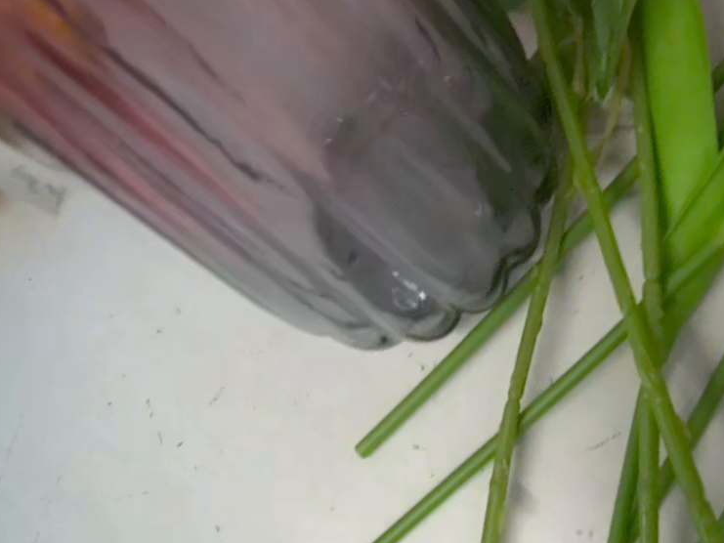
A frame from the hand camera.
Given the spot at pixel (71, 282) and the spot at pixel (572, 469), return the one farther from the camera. The spot at pixel (71, 282) is the more distant one.
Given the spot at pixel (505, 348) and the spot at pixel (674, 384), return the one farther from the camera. The spot at pixel (505, 348) is the more distant one.
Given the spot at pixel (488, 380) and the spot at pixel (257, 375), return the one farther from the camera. The spot at pixel (257, 375) is the more distant one.
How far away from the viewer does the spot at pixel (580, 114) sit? Its depth is about 190mm.
